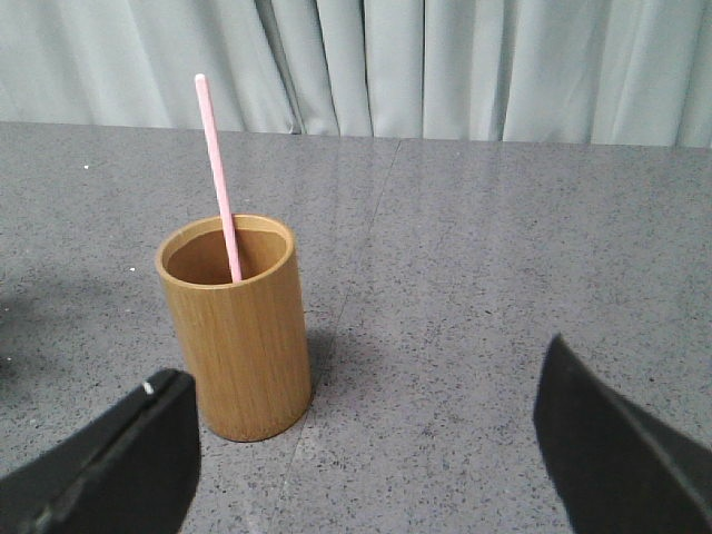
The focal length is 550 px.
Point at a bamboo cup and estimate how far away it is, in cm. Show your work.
Location: (239, 327)
Edges: (177, 335), (303, 320)
Span in the image = sqrt((303 - 177)**2 + (335 - 320)**2) = 127 px
Real span ~ 7.7 cm
Distance from the camera = focal length * real span / span in the image = 550 * 7.7 / 127 = 33.3 cm
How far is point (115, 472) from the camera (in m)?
0.082
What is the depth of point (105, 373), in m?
0.428
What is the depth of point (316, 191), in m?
0.659
